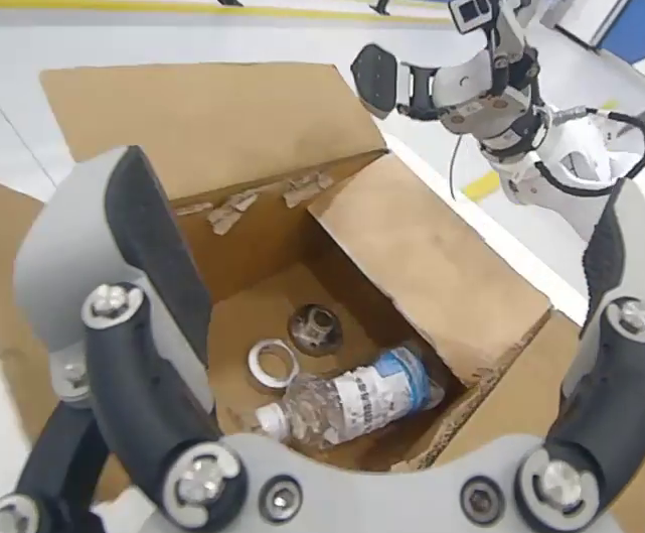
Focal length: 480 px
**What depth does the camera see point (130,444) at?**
2.9 inches

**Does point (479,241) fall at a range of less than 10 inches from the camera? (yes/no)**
no

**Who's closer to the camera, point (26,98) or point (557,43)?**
point (26,98)

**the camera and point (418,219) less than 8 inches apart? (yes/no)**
no

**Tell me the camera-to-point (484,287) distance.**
17.3 inches

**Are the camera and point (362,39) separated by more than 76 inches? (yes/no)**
yes

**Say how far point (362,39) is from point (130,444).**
125.5 inches

